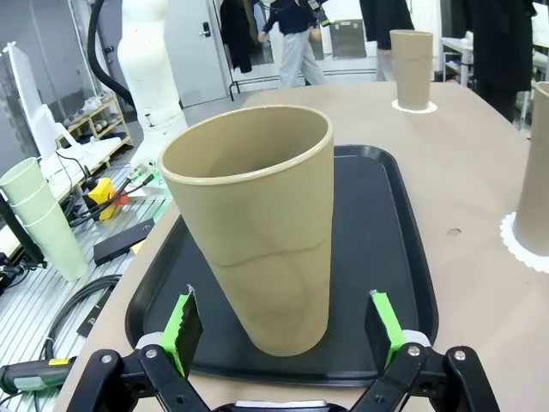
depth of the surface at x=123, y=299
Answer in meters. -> 0.286 m.
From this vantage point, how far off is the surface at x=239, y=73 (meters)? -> 3.713 m.
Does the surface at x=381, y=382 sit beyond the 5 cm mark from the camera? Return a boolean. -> True
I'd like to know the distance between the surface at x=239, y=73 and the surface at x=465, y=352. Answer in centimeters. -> 409.7 cm.
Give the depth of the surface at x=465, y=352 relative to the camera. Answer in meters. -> 0.084 m.
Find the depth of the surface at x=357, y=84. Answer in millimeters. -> 744 mm.
